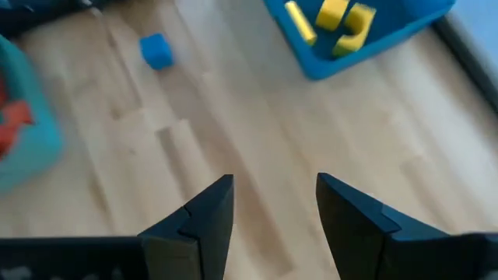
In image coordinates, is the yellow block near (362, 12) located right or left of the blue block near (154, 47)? right
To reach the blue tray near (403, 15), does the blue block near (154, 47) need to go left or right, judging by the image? right
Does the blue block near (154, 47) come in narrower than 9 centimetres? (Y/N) Y
